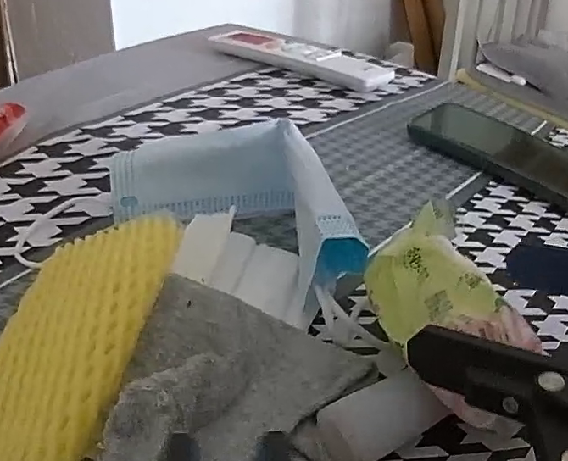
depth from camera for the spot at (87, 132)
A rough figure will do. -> 14 in
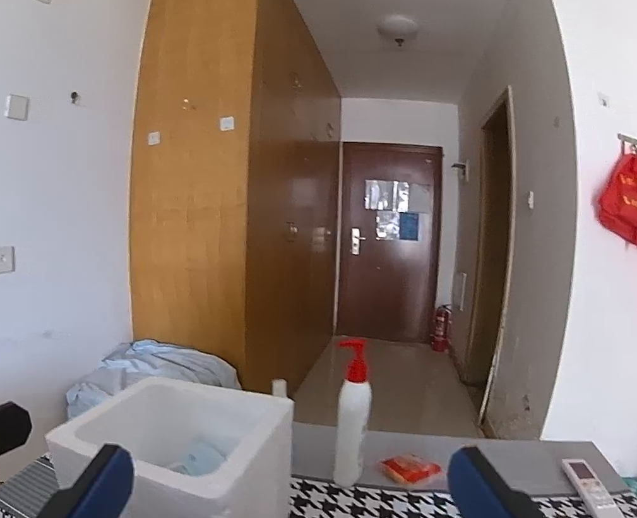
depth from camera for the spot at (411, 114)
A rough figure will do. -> 149 in
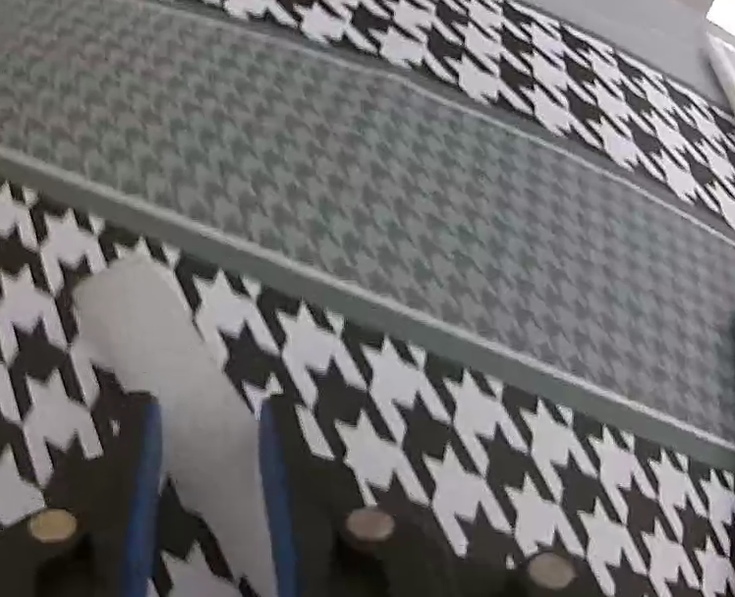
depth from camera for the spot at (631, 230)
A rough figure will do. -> 8 in
